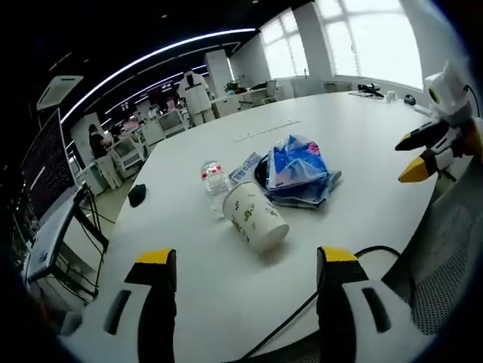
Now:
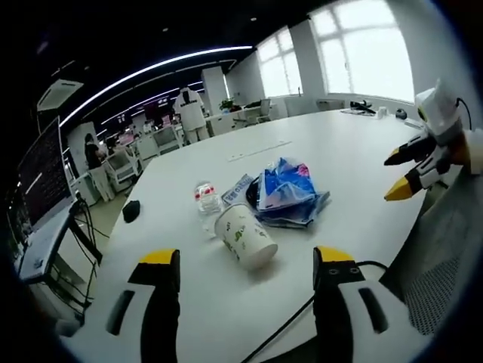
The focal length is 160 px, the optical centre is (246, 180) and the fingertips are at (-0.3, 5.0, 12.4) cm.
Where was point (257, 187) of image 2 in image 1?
[266, 166]
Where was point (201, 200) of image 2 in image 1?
[208, 180]
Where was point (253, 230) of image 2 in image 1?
[263, 209]
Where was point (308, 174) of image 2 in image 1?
[318, 152]
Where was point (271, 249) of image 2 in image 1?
[282, 229]
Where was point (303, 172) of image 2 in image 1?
[313, 150]
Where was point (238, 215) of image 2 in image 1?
[246, 193]
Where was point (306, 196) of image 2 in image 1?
[318, 174]
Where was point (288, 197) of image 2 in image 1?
[299, 175]
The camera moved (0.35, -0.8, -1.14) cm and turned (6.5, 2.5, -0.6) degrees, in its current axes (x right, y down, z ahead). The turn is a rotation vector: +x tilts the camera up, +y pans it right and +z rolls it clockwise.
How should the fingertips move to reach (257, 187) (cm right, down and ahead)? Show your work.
In image 1: (266, 166)
Lens distortion: small
Corrected for the turn = (266, 166) rotated by (-6.5, -2.5, 0.6) degrees = (259, 184)
Parallax in y = 184 − 187 = -3 px, too small to triangulate
Depth by eye ≈ 35.4 cm
Right of the camera ≈ 2.5 cm
Down from the camera ≈ 1.7 cm
From the fingertips = (right, down, depth) − fingertips = (2.5, 1.7, 35.4) − (-0.3, 5.0, 12.4) = (2.8, -3.3, 23.0) cm
Would closing now pinch that exact spot? no
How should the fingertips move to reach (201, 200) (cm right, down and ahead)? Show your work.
In image 1: (208, 180)
Lens distortion: small
Corrected for the turn = (208, 180) rotated by (-6.5, -2.5, 0.6) degrees = (200, 198)
Parallax in y = 198 − 200 = -2 px, too small to triangulate
Depth by eye ≈ 30.6 cm
Right of the camera ≈ -8.9 cm
Down from the camera ≈ 4.1 cm
From the fingertips = (right, down, depth) − fingertips = (-8.9, 4.1, 30.6) − (-0.3, 5.0, 12.4) = (-8.6, -0.9, 18.2) cm
Would closing now pinch that exact spot? no
